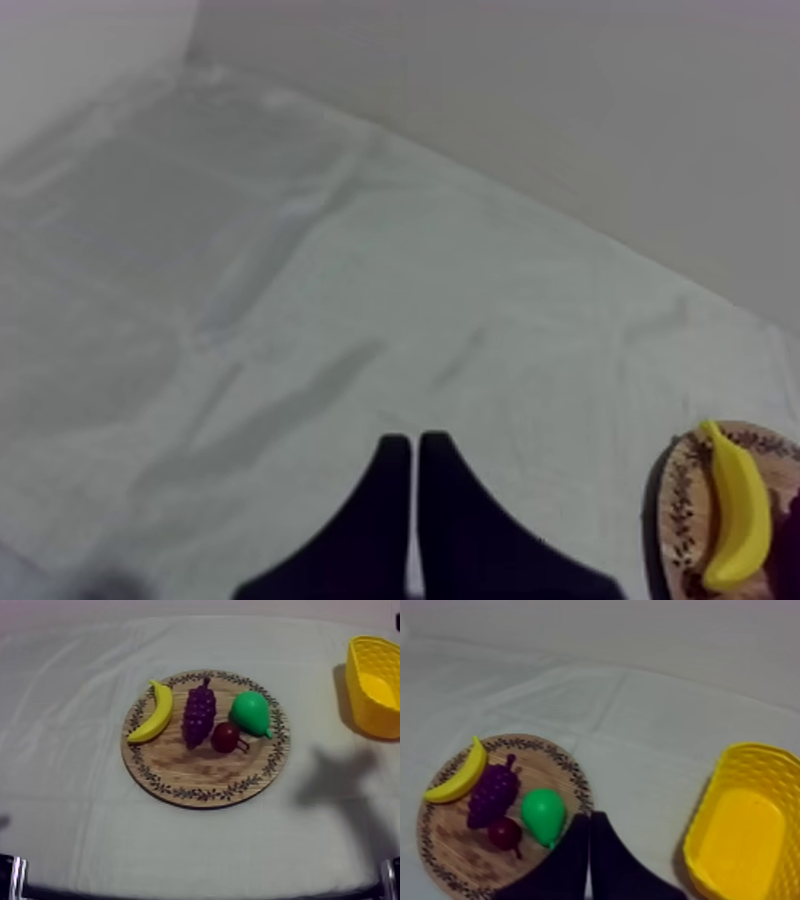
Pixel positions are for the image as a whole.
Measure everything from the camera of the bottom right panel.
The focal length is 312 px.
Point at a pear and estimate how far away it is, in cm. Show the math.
Position in the image: (542, 813)
Edges: (543, 788), (543, 846)
Apparent size = 846 - 788 = 58 px
Actual size ≈ 8.3 cm
Distance from the camera = focal length × actual size / apparent size = 312 × 8.3 / 58 = 44.6 cm
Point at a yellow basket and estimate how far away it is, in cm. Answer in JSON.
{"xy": [795, 780], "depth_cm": 40.0}
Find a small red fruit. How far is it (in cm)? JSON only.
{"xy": [504, 832], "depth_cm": 41.3}
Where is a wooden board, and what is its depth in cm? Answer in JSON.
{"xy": [456, 844], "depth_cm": 44.6}
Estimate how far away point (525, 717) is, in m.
0.58
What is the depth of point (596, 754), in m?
0.53
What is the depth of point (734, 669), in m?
0.56
